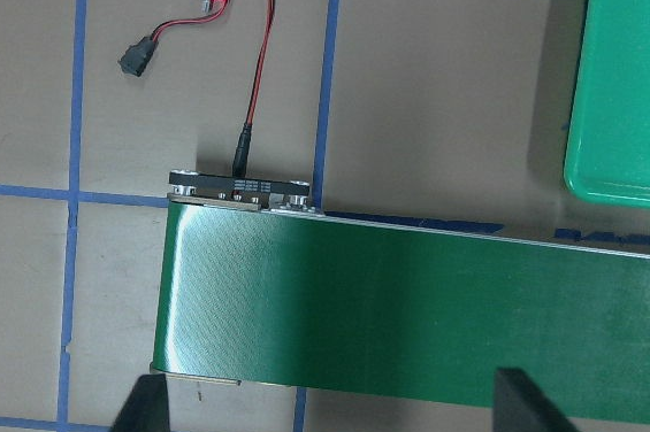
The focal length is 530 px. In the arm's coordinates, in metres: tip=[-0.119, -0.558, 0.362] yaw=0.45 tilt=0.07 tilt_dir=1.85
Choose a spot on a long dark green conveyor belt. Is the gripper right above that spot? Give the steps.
Long dark green conveyor belt: pixel (339, 305)
Going straight down, the gripper lands at: (298, 245)
Offset right in the picture ≈ 0.035 m
Offset up in the picture ≈ -0.051 m
Picture right, in the arm's axes = (cos(yaw), sin(yaw)) = (cos(0.45), sin(0.45)) = (0.900, 0.435)
Picture up, in the arm's axes = (-sin(yaw), cos(yaw)) = (-0.435, 0.900)
Move = offset right · picture right + offset up · picture up = 0.035 · (0.900, 0.435) + (-0.051) · (-0.435, 0.900) = (0.054, -0.031) m
New position = tip + move = (-0.119, -0.558) + (0.054, -0.031) = (-0.065, -0.589) m
Distance to move = √(0.054² + (-0.031)²) = 0.062 m
Lined up (within 0.02 m)? 0.062 ≥ 0.02, so no
